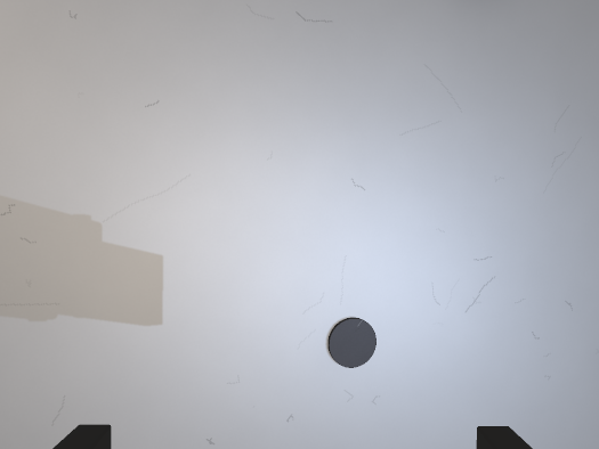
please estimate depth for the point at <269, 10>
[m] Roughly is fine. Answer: It's 0.24 m away.
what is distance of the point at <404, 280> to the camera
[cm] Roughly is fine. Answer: Approximately 26 cm.
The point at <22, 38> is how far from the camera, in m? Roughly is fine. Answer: That's 0.21 m.
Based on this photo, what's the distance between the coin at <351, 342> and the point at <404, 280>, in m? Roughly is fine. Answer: Close to 0.04 m.
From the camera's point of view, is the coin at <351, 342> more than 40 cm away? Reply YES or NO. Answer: NO
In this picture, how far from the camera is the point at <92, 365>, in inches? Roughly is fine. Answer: Roughly 9 in.
